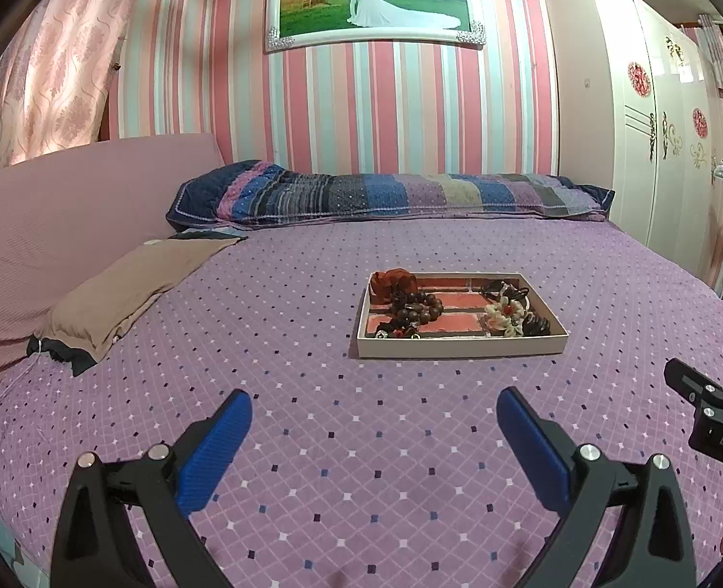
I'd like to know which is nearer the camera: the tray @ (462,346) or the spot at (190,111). the tray @ (462,346)
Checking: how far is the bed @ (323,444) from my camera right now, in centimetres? 30.1 cm
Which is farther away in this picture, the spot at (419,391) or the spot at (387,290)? the spot at (387,290)
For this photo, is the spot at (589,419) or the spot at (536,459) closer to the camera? the spot at (536,459)
